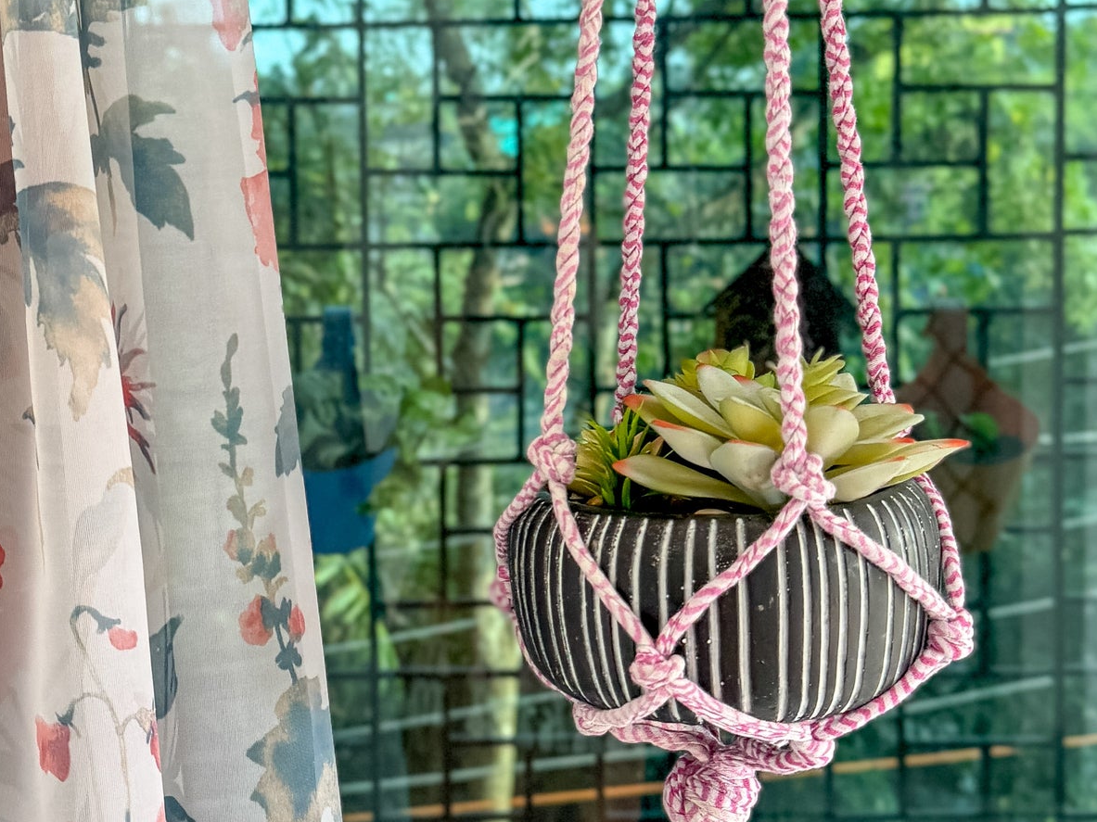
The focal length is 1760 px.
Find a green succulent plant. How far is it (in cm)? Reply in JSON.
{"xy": [747, 437], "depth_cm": 53.1}
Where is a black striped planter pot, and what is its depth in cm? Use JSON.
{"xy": [752, 627], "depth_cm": 51.1}
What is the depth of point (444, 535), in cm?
82.5
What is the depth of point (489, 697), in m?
0.825
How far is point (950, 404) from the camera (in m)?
0.803
